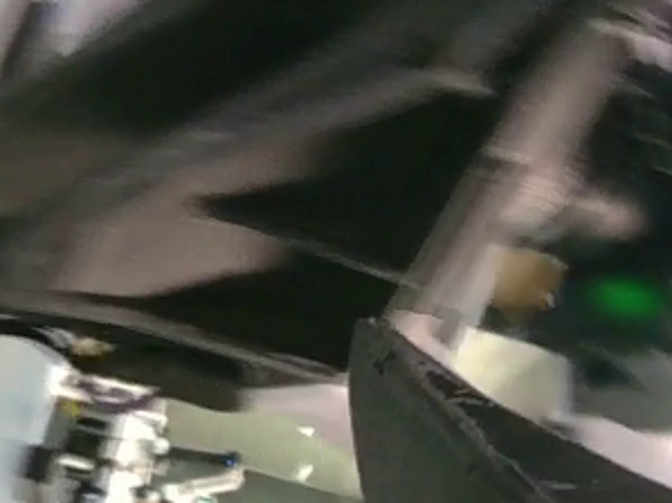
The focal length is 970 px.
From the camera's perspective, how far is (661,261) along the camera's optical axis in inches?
11.08

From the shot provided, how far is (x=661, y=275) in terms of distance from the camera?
0.283 meters

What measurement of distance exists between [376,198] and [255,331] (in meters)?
0.034

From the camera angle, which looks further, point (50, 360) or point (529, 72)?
point (50, 360)

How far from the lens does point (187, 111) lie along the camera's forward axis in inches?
6.76

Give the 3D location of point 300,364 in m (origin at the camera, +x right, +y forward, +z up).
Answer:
(-0.008, 0.187, -0.022)

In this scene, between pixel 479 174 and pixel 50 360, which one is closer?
pixel 479 174

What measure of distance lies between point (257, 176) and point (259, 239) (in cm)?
1.4

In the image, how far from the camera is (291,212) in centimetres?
17.6

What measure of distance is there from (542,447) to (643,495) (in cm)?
1.3

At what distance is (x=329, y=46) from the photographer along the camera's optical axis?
0.168 meters

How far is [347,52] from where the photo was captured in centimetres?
16.6

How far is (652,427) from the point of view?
1.023 feet

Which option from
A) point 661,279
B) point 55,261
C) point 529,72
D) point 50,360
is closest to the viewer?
point 55,261

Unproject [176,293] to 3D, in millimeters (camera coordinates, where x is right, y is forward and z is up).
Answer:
(-29, 170, -7)

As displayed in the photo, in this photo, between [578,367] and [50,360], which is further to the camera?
[50,360]

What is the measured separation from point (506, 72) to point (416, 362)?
7.5 cm

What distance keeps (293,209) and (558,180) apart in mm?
78

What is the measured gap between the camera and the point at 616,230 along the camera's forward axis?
0.271 meters

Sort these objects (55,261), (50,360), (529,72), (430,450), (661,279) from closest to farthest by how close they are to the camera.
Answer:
(430,450) → (55,261) → (529,72) → (661,279) → (50,360)

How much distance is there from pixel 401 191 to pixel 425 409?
0.085 meters

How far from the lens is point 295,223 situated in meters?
0.177

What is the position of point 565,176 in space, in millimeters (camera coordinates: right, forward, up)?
(51, 234, 18)
